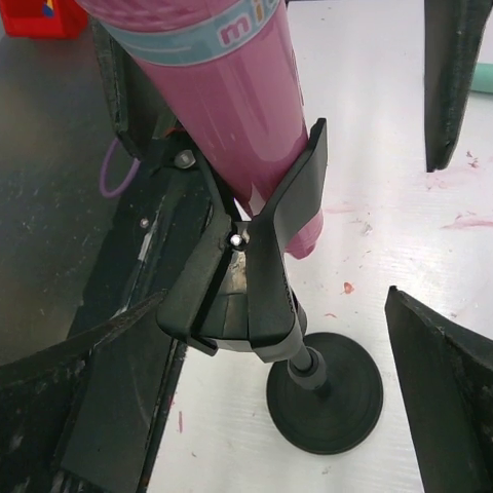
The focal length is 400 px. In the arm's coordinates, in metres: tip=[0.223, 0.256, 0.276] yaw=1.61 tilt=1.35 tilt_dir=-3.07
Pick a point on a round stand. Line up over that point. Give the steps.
Round stand: pixel (326, 421)
Spot straight below the gripper: (279, 302)
Error right in the image ≈ -0.002 m
Error up in the image ≈ -0.024 m
Image right, in the arm's axes = (cos(yaw), sin(yaw)) = (cos(1.61), sin(1.61)) = (-0.039, 0.999)
Image up, in the arm's axes = (-sin(yaw), cos(yaw)) = (-0.999, -0.039)
Move = error right · image right + error up · image up = -0.002 · (-0.039, 0.999) + (-0.024) · (-0.999, -0.039) = (0.024, -0.001) m
Target = tip + move = (0.223, 0.256) + (0.024, -0.001) = (0.247, 0.255) m
Distance to move = √(0.024² + (-0.001)²) = 0.024 m
Already lined up (within 0.02 m)? 0.024 ≥ 0.02, so no
